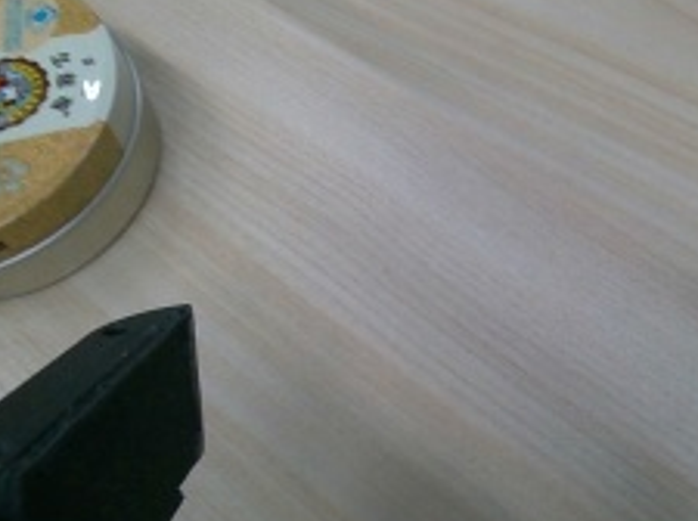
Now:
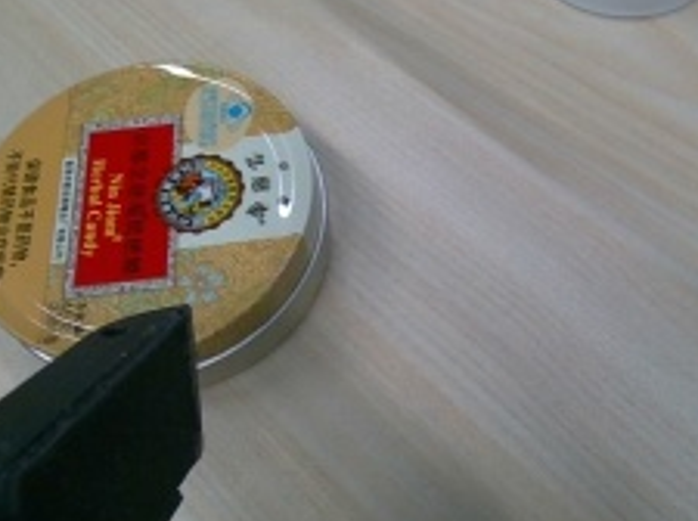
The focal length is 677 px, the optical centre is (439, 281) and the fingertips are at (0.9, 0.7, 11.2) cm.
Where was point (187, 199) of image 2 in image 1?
out of view
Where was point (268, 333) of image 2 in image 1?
[86, 224]
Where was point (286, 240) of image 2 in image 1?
[91, 128]
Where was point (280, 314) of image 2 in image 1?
[96, 204]
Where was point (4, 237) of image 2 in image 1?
out of view
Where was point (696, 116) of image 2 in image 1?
out of view
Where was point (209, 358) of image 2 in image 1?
[24, 250]
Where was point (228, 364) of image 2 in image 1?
[48, 258]
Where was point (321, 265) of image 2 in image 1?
[144, 161]
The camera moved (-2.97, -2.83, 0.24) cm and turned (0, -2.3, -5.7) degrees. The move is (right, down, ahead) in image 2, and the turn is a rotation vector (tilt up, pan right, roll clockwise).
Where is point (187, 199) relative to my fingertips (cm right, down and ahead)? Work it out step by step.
In image 1: out of view, so can't triangulate
Depth by eye ≈ 13.4 cm
Right of the camera = (x − centre x) × depth / focal length = (187 − 439) × 13.4 / 677 = -5.0 cm
Down from the camera = (y − centre y) × depth / focal length = (199 − 281) × 13.4 / 677 = -1.6 cm
From the fingertips = (right, down, depth) − fingertips = (-5.0, -1.6, 13.4) − (0.9, 0.7, 11.2) = (-5.9, -2.3, 2.2) cm
Between the fingers? no
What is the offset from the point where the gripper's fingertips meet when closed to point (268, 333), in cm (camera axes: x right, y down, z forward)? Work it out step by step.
In image 1: (86, 224)
Lens distortion: small
With the camera's turn undone = (86, 224) rotated by (0, 2.3, 5.7) degrees = (127, 192)
Parallax in x = 127 − 268 = -141 px
Pixels from centre = 127 − 439 = -312 px
Depth = (focal length × move right − pixels from centre × move ahead) / parallax = (677 × (-2.97) − (-312) × 0.24) / (-141) = (-2010.69 − (-74.88)) / (-141) = -1935.81 / (-141) = 13.7 cm
Right of the camera = (x − centre x) × depth / focal length = (268 − 439) × 13.7 / 677 = -3.5 cm
Down from the camera = (y − centre y) × depth / focal length = (333 − 281) × 13.7 / 677 = 1.1 cm
From the fingertips = (right, down, depth) − fingertips = (-3.5, 1.1, 13.7) − (0.9, 0.7, 11.2) = (-4.4, 0.4, 2.5) cm
Between the fingers? no
